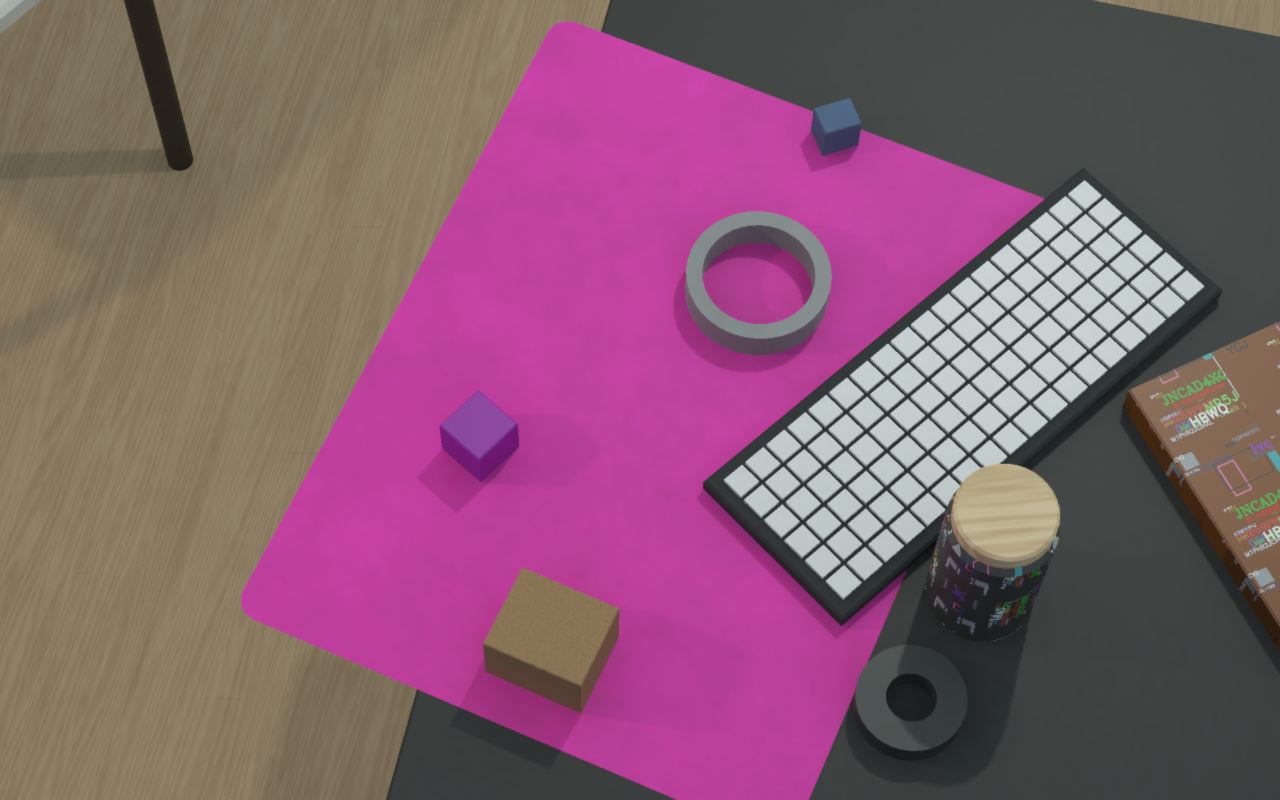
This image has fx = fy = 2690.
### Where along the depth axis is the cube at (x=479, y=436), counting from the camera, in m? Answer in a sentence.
Seen from the camera, the cube at (x=479, y=436) lies at a depth of 1.73 m.

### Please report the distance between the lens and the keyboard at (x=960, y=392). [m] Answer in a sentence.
The distance between the lens and the keyboard at (x=960, y=392) is 1.77 m.

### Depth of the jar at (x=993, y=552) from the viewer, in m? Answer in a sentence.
The jar at (x=993, y=552) lies at roughly 1.60 m from the camera.

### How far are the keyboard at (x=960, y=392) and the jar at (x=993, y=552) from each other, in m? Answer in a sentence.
The segment joining the keyboard at (x=960, y=392) and the jar at (x=993, y=552) has a length of 0.20 m.

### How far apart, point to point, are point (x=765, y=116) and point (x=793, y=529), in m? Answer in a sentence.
Measured in 3D, the distance from point (x=765, y=116) to point (x=793, y=529) is 0.32 m.

